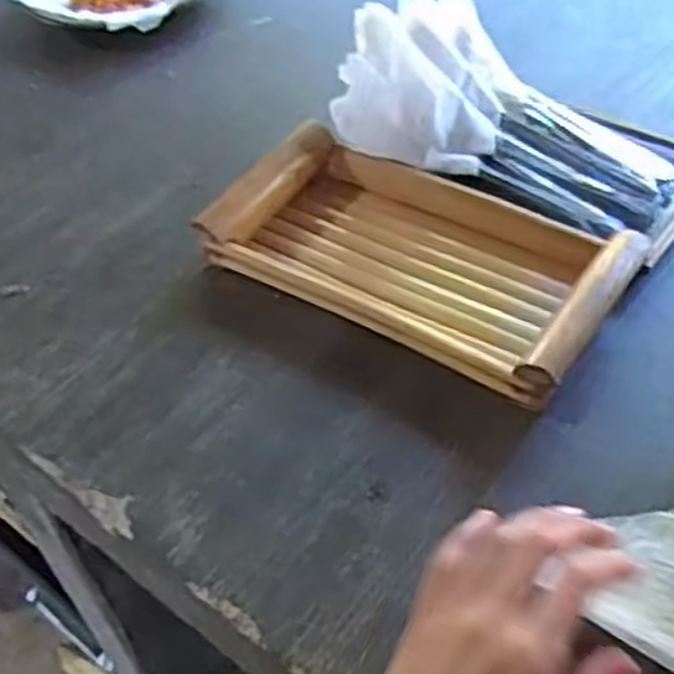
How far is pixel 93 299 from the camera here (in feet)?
1.86

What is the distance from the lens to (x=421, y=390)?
0.49 metres

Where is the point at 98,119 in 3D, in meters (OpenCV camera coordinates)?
(-0.187, -0.170, 0.701)

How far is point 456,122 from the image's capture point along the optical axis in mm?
593

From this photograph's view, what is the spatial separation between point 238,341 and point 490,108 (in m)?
0.24

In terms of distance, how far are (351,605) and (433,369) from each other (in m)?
0.15

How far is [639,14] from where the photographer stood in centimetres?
74.6

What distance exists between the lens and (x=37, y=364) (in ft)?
1.75

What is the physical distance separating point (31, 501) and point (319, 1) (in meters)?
0.51

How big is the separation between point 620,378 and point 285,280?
0.690 ft

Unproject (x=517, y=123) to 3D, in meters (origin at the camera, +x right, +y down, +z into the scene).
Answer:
(0.123, -0.145, 0.603)

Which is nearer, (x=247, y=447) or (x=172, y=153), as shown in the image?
(x=247, y=447)

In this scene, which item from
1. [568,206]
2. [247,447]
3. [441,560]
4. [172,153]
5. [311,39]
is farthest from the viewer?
[311,39]

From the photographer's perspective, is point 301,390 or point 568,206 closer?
point 301,390

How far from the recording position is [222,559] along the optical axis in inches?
16.97

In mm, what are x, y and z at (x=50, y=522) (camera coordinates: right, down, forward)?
(-190, 123, 582)

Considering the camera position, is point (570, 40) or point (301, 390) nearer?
point (301, 390)

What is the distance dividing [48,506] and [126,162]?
10.04 inches

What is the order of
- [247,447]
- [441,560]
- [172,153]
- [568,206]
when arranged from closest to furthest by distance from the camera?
[441,560] < [247,447] < [568,206] < [172,153]

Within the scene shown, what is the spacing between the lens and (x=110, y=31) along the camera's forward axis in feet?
2.46

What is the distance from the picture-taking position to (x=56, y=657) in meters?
1.41

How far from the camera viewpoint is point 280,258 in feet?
1.85

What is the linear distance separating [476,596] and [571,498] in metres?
0.12
